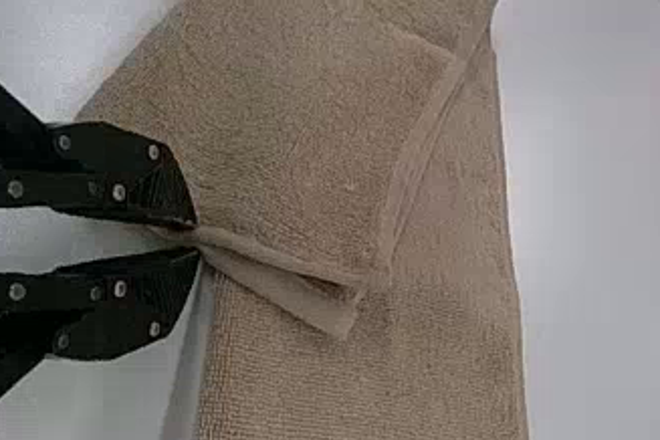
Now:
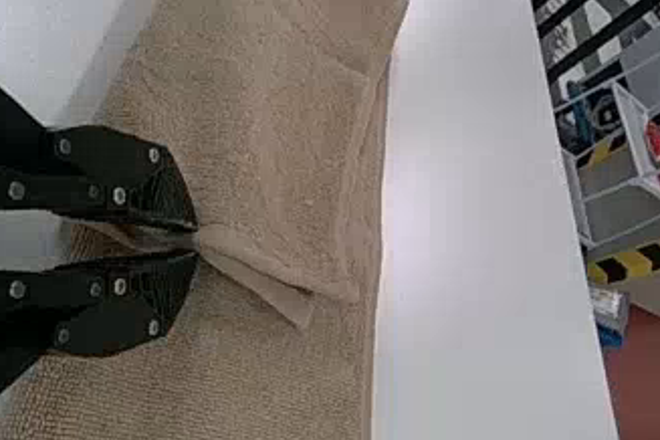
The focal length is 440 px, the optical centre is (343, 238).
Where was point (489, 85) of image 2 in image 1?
[617, 81]
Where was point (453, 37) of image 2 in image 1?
[567, 29]
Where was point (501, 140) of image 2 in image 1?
[640, 149]
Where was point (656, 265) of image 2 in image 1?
out of view
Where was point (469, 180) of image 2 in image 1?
[611, 211]
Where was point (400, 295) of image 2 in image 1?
[553, 380]
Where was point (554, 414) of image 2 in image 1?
out of view
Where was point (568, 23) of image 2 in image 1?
out of view
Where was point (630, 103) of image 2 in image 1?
out of view
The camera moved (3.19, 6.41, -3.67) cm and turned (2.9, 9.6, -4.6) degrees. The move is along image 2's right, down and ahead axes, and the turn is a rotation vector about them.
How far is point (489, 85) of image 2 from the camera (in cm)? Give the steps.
In image 1: (617, 81)
Lens distortion: small
Corrected for the turn = (617, 81) rotated by (-2.9, -9.6, 4.6) degrees = (530, 135)
Disparity in y = 135 − 85 = 50 px
Pixels from centre = 135 − 238 = -103 px
Depth = (focal length × move down − pixels from centre × move ahead) ÷ disparity = (440 × 6.41 − (-103) × (-3.67)) ÷ 50 = (2820.4 − 378.01) ÷ 50 = 2442.39 ÷ 50 = 48.8 cm
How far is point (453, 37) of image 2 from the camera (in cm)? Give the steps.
In image 1: (567, 29)
Lens distortion: small
Corrected for the turn = (567, 29) rotated by (-2.9, -9.6, 4.6) degrees = (491, 83)
Disparity in y = 83 − 37 = 46 px
Pixels from centre = 83 − 238 = -155 px
Depth = (focal length × move down − pixels from centre × move ahead) ÷ disparity = (440 × 6.41 − (-155) × (-3.67)) ÷ 46 = (2820.4 − 568.85) ÷ 46 = 2251.55 ÷ 46 = 48.9 cm
